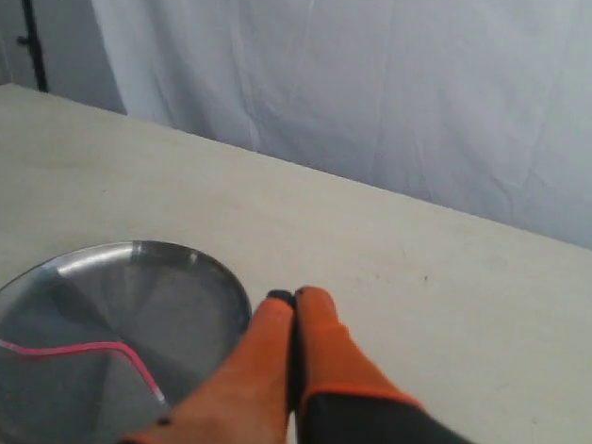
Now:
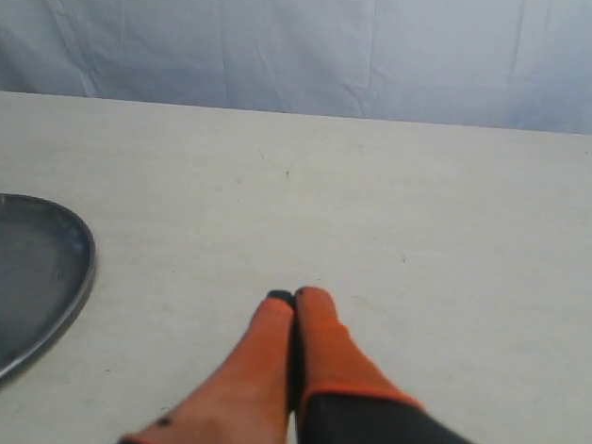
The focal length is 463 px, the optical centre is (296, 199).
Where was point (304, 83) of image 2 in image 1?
[454, 171]
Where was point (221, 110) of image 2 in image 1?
[368, 188]
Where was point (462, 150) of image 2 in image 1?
out of view
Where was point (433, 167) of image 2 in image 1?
[582, 306]
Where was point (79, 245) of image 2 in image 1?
[240, 316]
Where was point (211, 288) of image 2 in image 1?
hidden
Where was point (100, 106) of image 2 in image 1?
[264, 165]
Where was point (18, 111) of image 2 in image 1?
[198, 158]
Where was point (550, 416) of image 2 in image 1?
out of view
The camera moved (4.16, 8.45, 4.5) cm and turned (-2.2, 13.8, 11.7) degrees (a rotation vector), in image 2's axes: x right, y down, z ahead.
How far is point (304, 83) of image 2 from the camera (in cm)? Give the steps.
In image 1: (454, 171)
Lens distortion: small
Without the rotation = (454, 171) rotated by (2.2, -13.8, -11.7) degrees = (328, 136)
Parallax in y = 136 - 83 = 53 px
Pixels from centre = 136 - 199 = -63 px
Depth = (focal length * move down - pixels from centre * move ahead) / parallax = (463 * 8.45 - (-63) * 4.5) / 53 = (3912.35 - (-283.5)) / 53 = 4195.85 / 53 = 79.2 cm
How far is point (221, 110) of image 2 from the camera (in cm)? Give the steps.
In image 1: (368, 188)
Lens distortion: small
Without the rotation = (368, 188) rotated by (2.2, -13.8, -11.7) degrees = (251, 167)
Parallax in y = 167 - 110 = 57 px
Pixels from centre = 167 - 199 = -32 px
Depth = (focal length * move down - pixels from centre * move ahead) / parallax = (463 * 8.45 - (-32) * 4.5) / 57 = (3912.35 - (-144)) / 57 = 4056.35 / 57 = 71.2 cm
